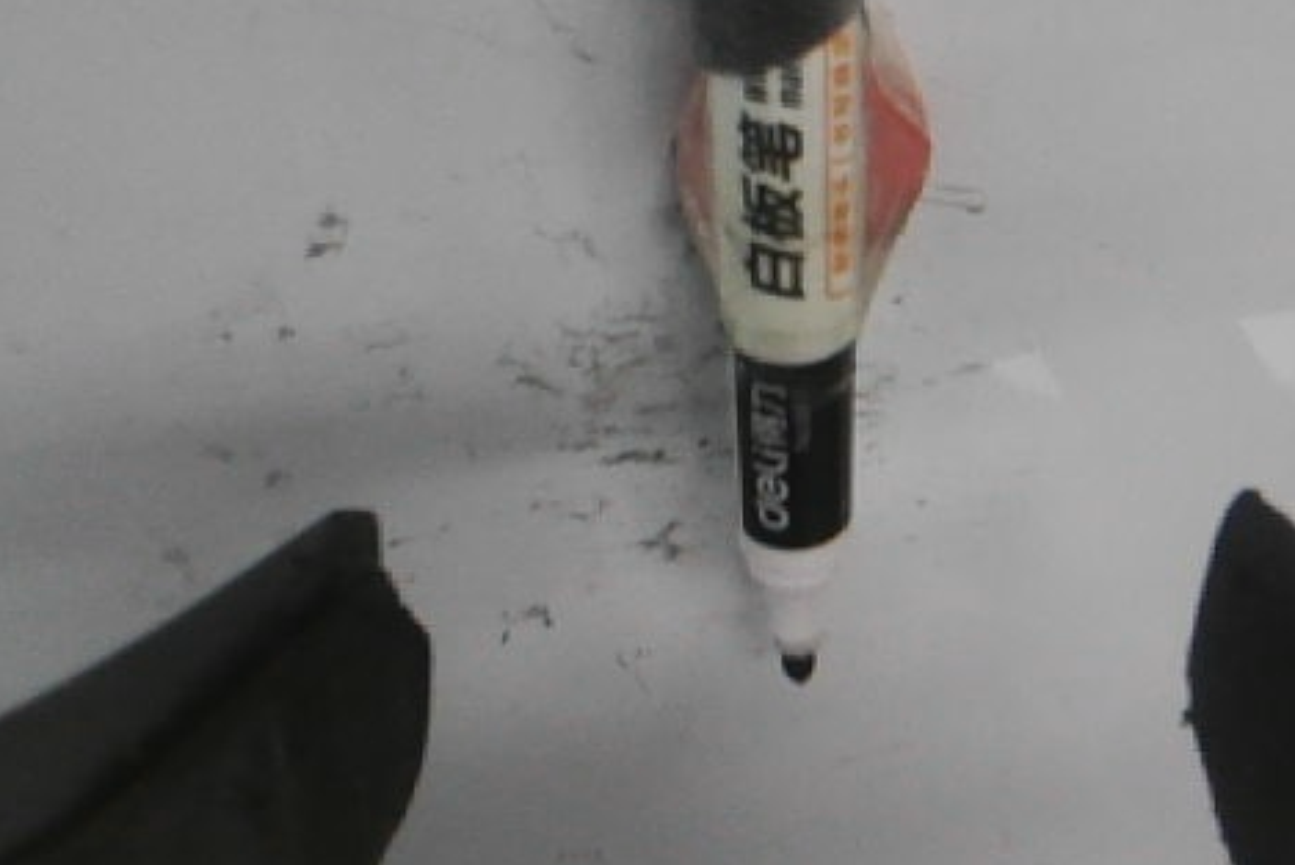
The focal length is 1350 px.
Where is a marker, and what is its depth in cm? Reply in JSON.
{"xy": [802, 134], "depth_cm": 13.5}
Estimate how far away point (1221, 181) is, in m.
0.172
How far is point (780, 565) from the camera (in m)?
0.166
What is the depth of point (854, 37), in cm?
13.3
